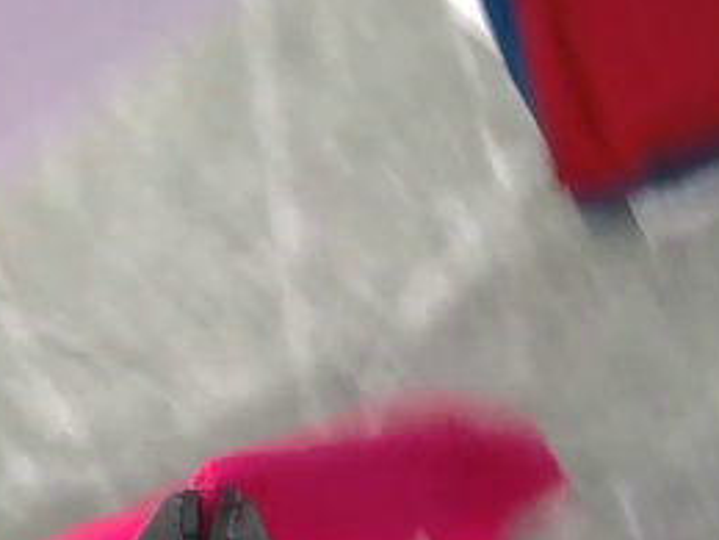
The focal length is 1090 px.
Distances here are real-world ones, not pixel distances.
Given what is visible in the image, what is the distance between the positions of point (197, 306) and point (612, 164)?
0.236m

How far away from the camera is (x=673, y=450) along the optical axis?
1.515ft

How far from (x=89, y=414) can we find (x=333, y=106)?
0.215m

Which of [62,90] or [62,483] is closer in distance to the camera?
[62,483]

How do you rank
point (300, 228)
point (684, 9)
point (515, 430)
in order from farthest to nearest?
1. point (300, 228)
2. point (515, 430)
3. point (684, 9)

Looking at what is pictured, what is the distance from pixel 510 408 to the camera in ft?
1.628

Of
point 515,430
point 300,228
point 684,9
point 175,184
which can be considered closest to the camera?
point 684,9

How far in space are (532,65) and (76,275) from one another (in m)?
0.296

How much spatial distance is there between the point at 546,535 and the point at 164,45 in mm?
356

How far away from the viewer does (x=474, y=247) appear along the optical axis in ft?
1.722

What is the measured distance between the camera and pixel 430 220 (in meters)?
0.538

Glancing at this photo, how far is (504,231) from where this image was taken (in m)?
0.521

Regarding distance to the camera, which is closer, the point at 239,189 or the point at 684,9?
the point at 684,9

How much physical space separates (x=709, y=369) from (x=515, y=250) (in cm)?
10.2

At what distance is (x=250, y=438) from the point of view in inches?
21.63

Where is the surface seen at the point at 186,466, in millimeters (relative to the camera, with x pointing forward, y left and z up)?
(563, 91, -104)

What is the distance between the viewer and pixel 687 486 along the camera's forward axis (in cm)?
45.5

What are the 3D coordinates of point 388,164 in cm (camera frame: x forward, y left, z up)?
(55.7, -1.3, 5.1)

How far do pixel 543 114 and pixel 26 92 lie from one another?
331 mm

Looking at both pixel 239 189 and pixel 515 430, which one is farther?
pixel 239 189

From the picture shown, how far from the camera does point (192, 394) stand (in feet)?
1.878

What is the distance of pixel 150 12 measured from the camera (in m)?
0.637

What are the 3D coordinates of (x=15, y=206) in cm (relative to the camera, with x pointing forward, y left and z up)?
(66.4, 21.3, 4.0)
